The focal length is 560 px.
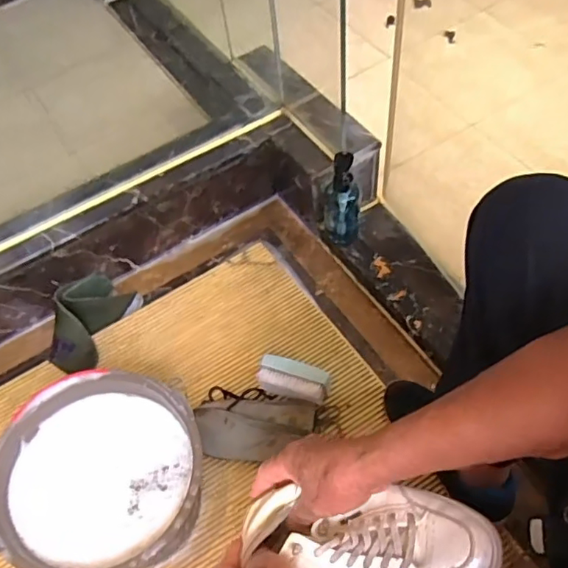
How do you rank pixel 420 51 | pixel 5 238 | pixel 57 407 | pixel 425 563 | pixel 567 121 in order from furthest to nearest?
pixel 420 51 > pixel 567 121 > pixel 5 238 > pixel 57 407 > pixel 425 563

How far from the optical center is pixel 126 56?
4.997 ft

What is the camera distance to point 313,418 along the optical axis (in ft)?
2.942

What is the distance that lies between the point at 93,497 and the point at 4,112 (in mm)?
996

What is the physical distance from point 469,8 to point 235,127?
78.8cm

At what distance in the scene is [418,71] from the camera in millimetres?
1370

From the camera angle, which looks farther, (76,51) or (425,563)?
(76,51)

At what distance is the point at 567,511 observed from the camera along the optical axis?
46.6 centimetres

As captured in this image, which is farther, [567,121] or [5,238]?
[567,121]

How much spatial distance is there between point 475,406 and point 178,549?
57.6 centimetres

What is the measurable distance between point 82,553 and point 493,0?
5.079ft

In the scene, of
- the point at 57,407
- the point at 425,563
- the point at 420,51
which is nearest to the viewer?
the point at 425,563

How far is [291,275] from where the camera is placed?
1.094 metres

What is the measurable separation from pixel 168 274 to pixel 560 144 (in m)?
0.843

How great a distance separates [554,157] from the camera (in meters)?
1.176

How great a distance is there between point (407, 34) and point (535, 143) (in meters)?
0.483

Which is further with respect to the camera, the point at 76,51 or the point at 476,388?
the point at 76,51

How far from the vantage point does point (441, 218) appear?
1.119 m

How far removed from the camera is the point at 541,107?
128.2 cm

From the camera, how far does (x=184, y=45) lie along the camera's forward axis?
152.5 cm

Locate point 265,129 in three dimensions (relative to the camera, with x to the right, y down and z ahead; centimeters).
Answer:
(-3.3, -28.3, 113.0)

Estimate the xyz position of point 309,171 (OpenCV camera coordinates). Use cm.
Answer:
(4.7, -19.3, 105.9)

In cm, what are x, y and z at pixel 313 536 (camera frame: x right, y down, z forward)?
(2.8, 24.0, 49.5)
